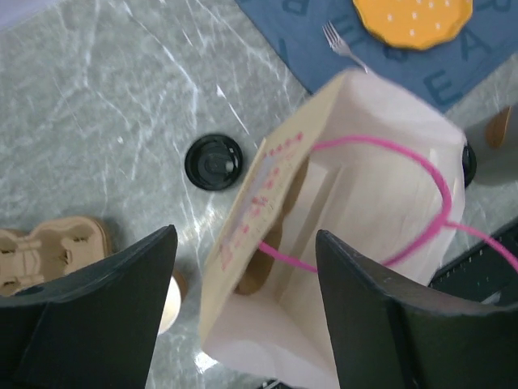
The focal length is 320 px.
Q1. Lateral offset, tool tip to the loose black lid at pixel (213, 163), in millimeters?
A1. 67 millimeters to the left.

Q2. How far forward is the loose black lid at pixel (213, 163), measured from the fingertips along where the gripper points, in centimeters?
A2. 27.0 centimeters.

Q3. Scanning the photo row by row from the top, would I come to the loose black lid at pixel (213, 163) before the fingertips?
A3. Yes.

